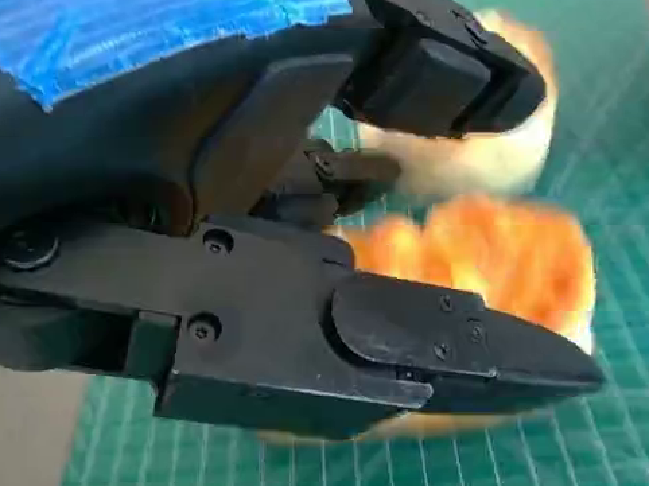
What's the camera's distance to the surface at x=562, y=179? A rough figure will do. About 8 in from the camera.
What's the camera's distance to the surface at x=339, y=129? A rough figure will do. About 10 in from the camera.
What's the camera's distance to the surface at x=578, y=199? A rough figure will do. About 8 in from the camera.
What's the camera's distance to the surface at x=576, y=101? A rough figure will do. About 9 in from the camera.
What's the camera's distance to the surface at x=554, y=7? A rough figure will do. About 11 in from the camera.
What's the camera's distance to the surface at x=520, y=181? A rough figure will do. About 8 in from the camera.
